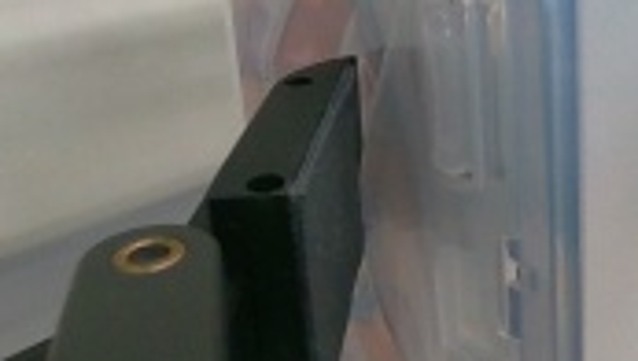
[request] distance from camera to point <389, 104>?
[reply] 122 mm.
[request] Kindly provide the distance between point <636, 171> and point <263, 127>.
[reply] 63 mm.
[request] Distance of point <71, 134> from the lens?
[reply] 312 mm.
